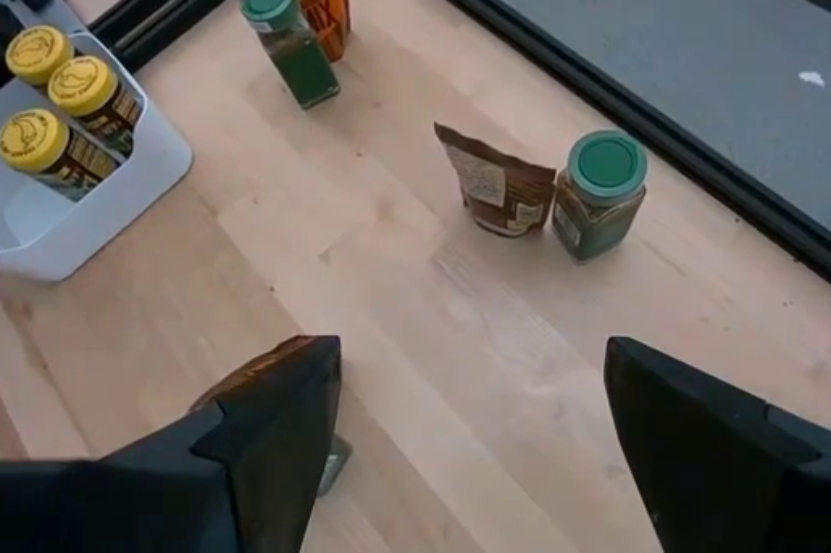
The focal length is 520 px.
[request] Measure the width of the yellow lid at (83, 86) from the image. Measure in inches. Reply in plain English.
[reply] The real-world width of the yellow lid at (83, 86) is close to 1.8 inches.
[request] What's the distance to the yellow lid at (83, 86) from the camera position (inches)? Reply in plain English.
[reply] Measured from the camera, the yellow lid at (83, 86) is 15.3 inches away.
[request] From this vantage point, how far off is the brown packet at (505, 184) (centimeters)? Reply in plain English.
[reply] The camera sees the brown packet at (505, 184) at a depth of 33.8 centimeters.
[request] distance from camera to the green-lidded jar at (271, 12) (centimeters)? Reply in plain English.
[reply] In camera coordinates, the green-lidded jar at (271, 12) has a depth of 39.3 centimeters.
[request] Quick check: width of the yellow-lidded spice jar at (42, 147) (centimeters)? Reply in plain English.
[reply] The yellow-lidded spice jar at (42, 147) measures 4.5 centimeters across.
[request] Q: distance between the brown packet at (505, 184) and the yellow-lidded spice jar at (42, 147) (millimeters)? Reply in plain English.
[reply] The direct distance between the brown packet at (505, 184) and the yellow-lidded spice jar at (42, 147) works out to 334 millimeters.
